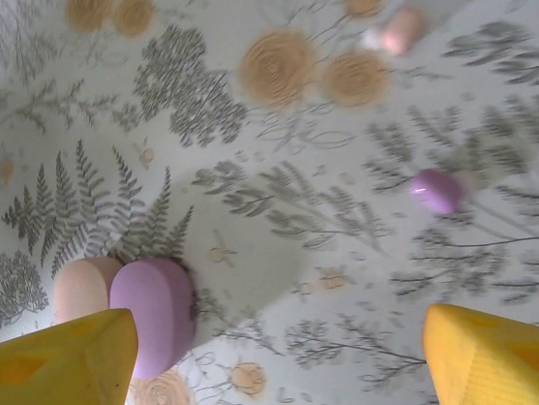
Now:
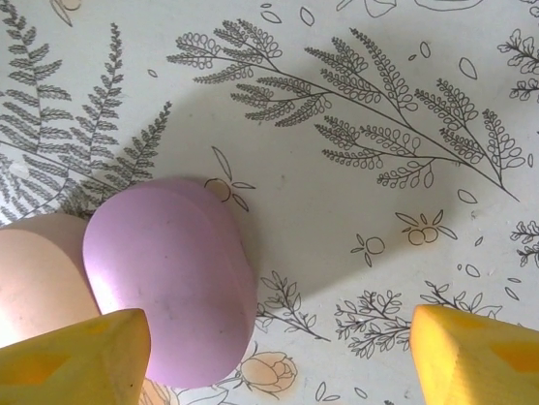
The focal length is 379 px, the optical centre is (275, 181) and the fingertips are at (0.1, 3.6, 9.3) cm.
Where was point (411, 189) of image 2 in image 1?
[323, 252]
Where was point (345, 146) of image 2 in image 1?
[283, 227]
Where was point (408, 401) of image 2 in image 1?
out of view
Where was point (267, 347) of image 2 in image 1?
[246, 359]
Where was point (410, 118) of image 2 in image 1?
[318, 209]
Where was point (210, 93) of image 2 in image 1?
[212, 200]
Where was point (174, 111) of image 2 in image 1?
[195, 211]
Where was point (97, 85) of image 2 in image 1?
[158, 198]
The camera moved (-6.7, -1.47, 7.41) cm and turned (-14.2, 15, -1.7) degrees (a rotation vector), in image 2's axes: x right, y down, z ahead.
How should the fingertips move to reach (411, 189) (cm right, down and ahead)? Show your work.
In image 1: (323, 252)
Lens distortion: small
Corrected for the turn = (323, 252) rotated by (14.2, -15, 1.7) degrees = (222, 157)
Shift in x = 222 - 411 = -189 px
Pixels from centre = 222 - 275 = -53 px
Depth = (focal length * move right - pixels from centre * move ahead) / shift = (379 * (-6.7) - (-53) * 7.41) / (-189) = (-2539.3 - (-392.73)) / (-189) = -2146.57 / (-189) = 11.4 cm
Right of the camera = (x - centre x) * depth / focal length = (411 - 275) * 11.4 / 379 = 4.1 cm
Down from the camera = (y - centre y) * depth / focal length = (189 - 181) * 11.4 / 379 = 0.2 cm
From the fingertips = (right, down, depth) - fingertips = (4.1, 0.2, 11.4) - (0.1, 3.6, 9.3) = (4.0, -3.4, 2.1) cm
Would closing now pinch that exact spot? no
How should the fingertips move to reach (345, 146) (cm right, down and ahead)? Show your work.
In image 1: (283, 227)
Lens distortion: small
Corrected for the turn = (283, 227) rotated by (14.2, -15, 1.7) degrees = (181, 131)
Shift in x = 181 - 345 = -164 px
Pixels from centre = 181 - 275 = -94 px
Depth = (focal length * move right - pixels from centre * move ahead) / shift = (379 * (-6.7) - (-94) * 7.41) / (-164) = (-2539.3 - (-696.54)) / (-164) = -1842.76 / (-164) = 11.2 cm
Right of the camera = (x - centre x) * depth / focal length = (345 - 275) * 11.2 / 379 = 2.1 cm
Down from the camera = (y - centre y) * depth / focal length = (146 - 181) * 11.2 / 379 = -1.0 cm
From the fingertips = (right, down, depth) - fingertips = (2.1, -1.0, 11.2) - (0.1, 3.6, 9.3) = (2.0, -4.6, 1.9) cm
Would closing now pinch that exact spot? no
